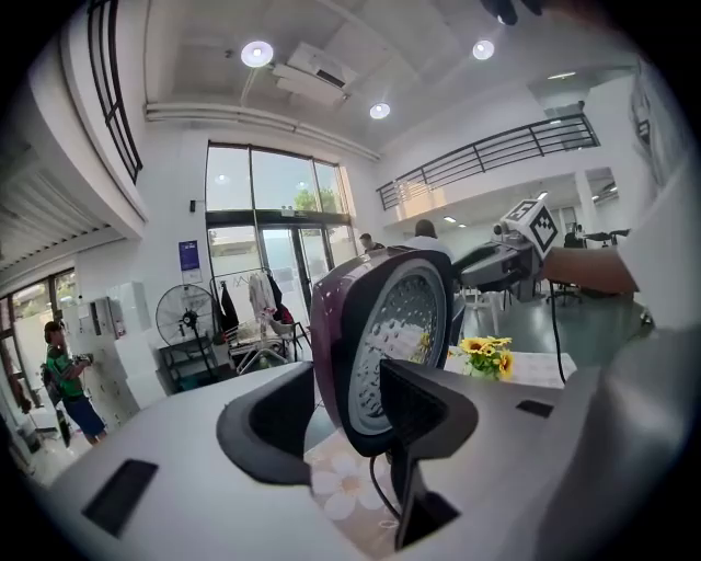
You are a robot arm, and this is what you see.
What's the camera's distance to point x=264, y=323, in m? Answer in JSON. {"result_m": 2.26}
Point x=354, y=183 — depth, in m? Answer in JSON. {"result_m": 4.44}
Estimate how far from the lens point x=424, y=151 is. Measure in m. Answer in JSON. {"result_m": 3.65}
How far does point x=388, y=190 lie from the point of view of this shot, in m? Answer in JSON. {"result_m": 4.81}
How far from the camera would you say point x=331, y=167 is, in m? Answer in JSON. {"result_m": 4.37}
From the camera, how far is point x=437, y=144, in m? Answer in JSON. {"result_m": 3.33}
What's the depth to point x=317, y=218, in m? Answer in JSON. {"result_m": 3.87}
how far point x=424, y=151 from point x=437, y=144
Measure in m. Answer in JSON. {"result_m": 0.42}
